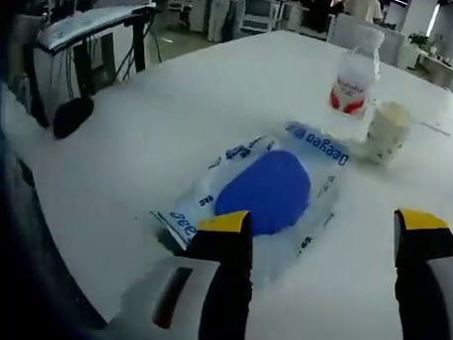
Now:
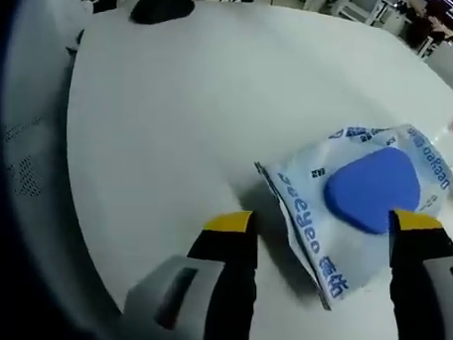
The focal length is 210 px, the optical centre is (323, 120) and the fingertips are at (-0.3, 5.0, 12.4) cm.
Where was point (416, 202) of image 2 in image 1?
[307, 190]
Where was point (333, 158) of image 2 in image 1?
[216, 183]
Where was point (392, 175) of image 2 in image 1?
[277, 175]
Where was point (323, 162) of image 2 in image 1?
[208, 190]
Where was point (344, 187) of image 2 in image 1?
[232, 203]
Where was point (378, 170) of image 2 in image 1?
[263, 176]
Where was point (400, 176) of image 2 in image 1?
[286, 173]
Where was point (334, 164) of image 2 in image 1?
[218, 188]
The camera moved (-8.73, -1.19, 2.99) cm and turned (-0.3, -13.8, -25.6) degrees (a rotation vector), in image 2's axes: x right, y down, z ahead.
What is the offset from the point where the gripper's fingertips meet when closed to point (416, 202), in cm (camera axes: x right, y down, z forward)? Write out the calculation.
In image 1: (307, 190)
Lens distortion: too large to triangulate
Depth ≈ 18.2 cm
Right of the camera ≈ 9.2 cm
Down from the camera ≈ 8.1 cm
Offset = (right, down, depth) - fingertips = (9.2, 8.1, 18.2) - (-0.3, 5.0, 12.4) = (9.5, 3.1, 5.8) cm
Would closing now pinch that exact spot? no
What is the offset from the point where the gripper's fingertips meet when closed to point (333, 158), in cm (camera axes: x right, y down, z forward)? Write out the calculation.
In image 1: (216, 183)
Lens distortion: too large to triangulate
Depth ≈ 17.9 cm
Right of the camera = (x - centre x) * depth / focal length = (333 - 323) * 17.9 / 210 = 0.9 cm
Down from the camera = (y - centre y) * depth / focal length = (158 - 120) * 17.9 / 210 = 3.2 cm
Offset = (right, down, depth) - fingertips = (0.9, 3.2, 17.9) - (-0.3, 5.0, 12.4) = (1.2, -1.8, 5.5) cm
Would closing now pinch that exact spot? no
